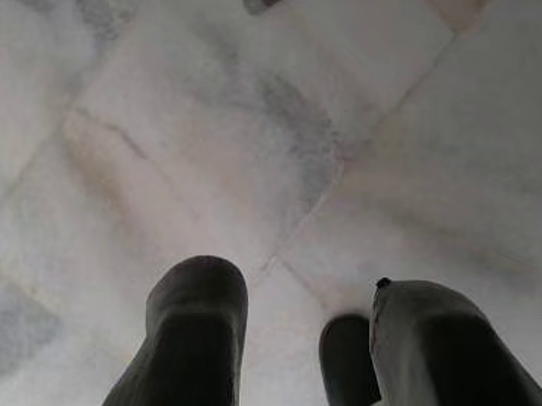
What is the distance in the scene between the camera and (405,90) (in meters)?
0.658

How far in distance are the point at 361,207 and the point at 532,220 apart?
18.1 cm

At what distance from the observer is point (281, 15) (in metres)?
0.668

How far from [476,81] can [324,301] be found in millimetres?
287

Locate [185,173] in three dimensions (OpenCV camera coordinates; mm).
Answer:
(-95, -33, 668)

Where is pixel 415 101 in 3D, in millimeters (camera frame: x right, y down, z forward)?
(156, -109, 657)

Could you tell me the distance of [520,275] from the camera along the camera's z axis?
2.117ft

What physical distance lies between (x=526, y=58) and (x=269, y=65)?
10.79 inches

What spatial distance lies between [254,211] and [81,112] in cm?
22.4

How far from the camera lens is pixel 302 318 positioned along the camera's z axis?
65.5cm

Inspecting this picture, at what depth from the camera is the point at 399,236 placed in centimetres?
65.3

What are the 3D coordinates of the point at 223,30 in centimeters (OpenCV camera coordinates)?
(-5.2, -19.0, 67.1)

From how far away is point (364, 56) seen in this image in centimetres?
66.1

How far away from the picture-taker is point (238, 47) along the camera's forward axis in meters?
0.669

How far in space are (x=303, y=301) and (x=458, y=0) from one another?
36.4cm

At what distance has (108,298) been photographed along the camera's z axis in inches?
26.24

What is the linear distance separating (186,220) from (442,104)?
11.97 inches

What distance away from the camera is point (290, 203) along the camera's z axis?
660 mm
